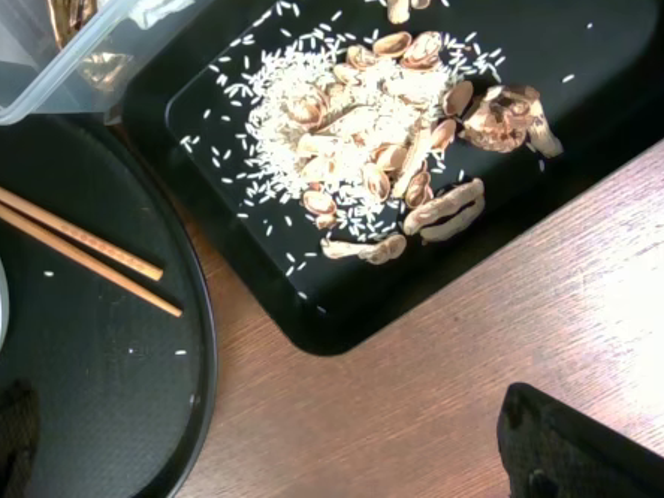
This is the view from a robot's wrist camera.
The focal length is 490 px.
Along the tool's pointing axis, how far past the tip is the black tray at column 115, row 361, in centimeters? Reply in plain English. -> Looking down the gripper's axis, the fingertips are behind the black tray at column 115, row 361 by 19 cm.
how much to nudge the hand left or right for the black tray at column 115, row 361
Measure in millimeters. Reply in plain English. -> The side-to-side move that centers the gripper on the black tray at column 115, row 361 is 105 mm left.
